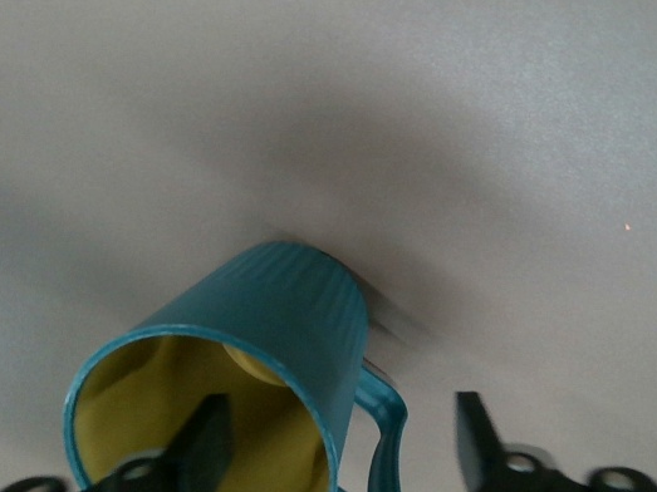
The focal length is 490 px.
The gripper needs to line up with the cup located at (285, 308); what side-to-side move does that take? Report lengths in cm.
left 1.8

